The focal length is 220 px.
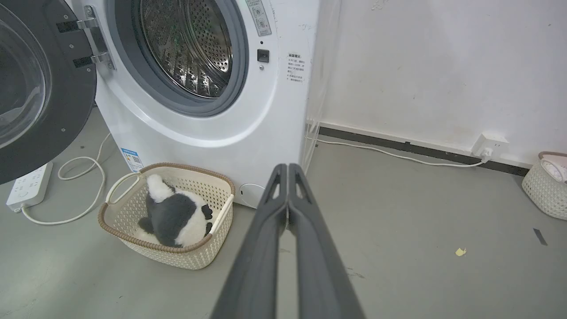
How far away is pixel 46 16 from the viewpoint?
0.39m

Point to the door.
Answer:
(35,88)

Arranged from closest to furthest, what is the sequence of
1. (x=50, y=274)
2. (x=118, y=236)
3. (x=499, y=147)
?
(x=118, y=236)
(x=50, y=274)
(x=499, y=147)

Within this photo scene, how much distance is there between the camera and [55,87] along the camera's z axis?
44.6 centimetres

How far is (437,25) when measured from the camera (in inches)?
27.25

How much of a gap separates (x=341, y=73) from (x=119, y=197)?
86.1 centimetres

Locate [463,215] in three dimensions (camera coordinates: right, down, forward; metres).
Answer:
(0.623, 0.201, 0.726)

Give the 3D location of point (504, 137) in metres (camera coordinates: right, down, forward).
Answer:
(0.885, -0.079, 0.827)

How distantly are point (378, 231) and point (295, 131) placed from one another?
0.45 meters

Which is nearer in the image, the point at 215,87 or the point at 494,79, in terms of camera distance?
the point at 215,87

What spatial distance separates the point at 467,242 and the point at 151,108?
1010mm

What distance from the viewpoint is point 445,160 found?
944mm

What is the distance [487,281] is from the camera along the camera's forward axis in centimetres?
55.9

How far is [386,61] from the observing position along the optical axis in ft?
2.63

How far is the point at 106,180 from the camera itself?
31.16 inches

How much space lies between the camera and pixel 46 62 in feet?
1.36

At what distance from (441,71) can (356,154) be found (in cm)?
43.4

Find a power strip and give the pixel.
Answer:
(26, 185)

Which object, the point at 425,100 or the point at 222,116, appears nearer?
the point at 222,116
